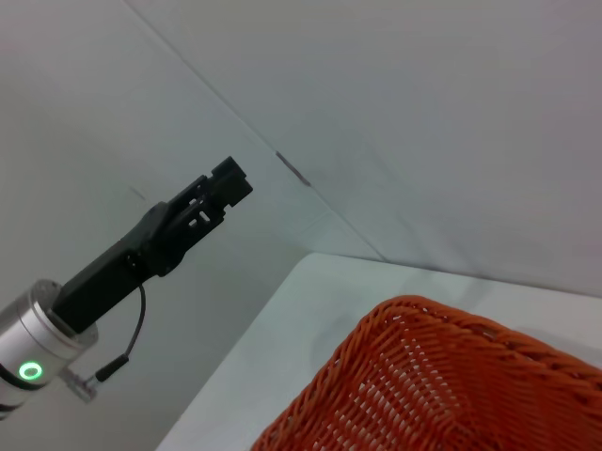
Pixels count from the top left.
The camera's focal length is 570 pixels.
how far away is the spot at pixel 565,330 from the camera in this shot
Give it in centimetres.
39.0 centimetres from the camera.
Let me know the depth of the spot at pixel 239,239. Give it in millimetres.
That's 956 millimetres.
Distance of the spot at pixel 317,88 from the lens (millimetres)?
It's 377 millimetres away.
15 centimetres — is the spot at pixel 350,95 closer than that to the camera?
No.
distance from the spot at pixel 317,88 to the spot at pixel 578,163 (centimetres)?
Around 17.0 centimetres.
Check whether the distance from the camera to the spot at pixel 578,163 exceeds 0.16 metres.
Yes.
